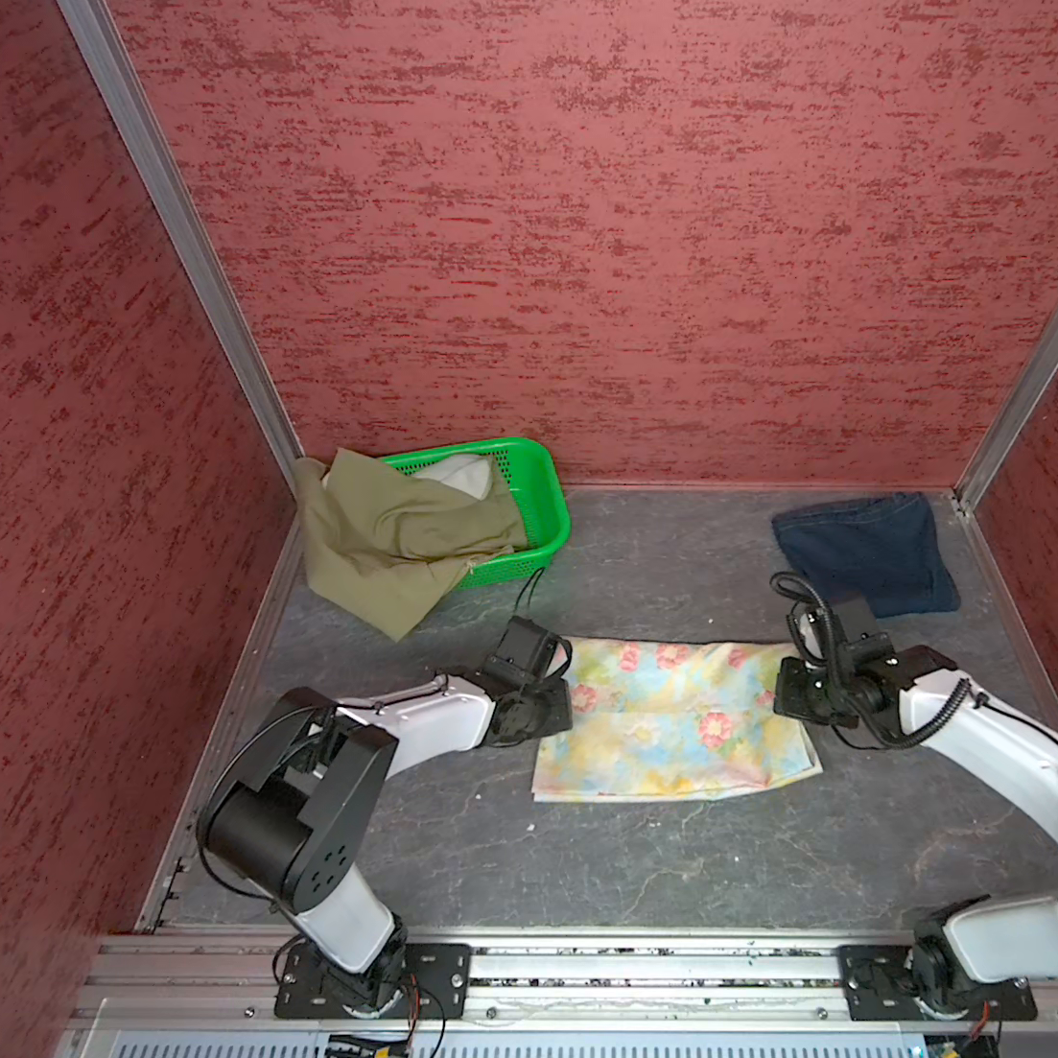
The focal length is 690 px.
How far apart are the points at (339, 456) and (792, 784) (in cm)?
84.5
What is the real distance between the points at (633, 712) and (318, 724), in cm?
51.3
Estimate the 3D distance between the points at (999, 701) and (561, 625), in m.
0.62
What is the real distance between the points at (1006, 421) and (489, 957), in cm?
108.9
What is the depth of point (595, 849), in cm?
84.8
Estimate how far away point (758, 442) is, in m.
1.20
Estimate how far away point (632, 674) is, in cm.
97.6
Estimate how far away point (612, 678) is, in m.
0.97
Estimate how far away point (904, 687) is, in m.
0.62
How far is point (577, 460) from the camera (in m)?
1.24
